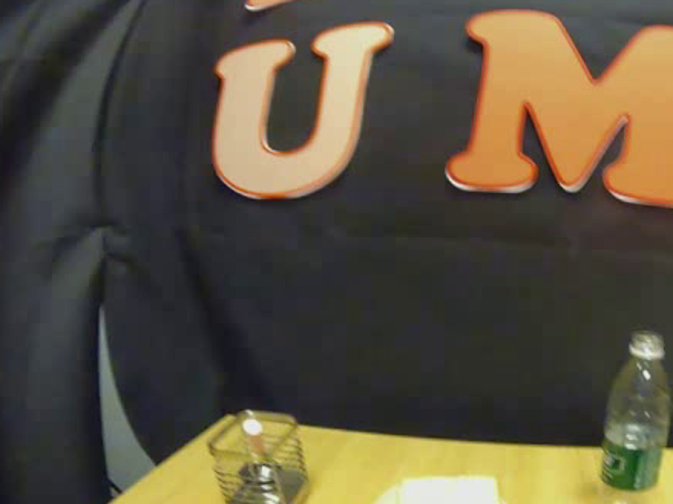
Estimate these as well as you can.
distance from camera to the point at (x=316, y=9)?
Approx. 75.0 cm
Tell me the distance between the point at (x=597, y=199) and the point at (x=474, y=173).
Approx. 16.7 cm
I'd like the distance from the camera to the point at (x=583, y=343).
Approx. 57.9 cm
How far is the point at (x=422, y=301) from me, looking through this camera?
Approx. 66.9 cm
How far away from the viewer does the point at (x=474, y=173) sit?
Approx. 62.9 cm
